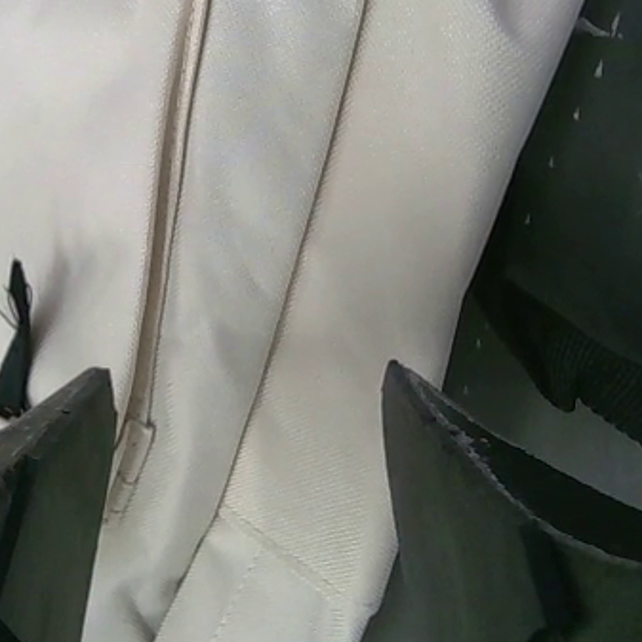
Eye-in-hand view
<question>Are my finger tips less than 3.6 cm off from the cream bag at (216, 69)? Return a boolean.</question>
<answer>False</answer>
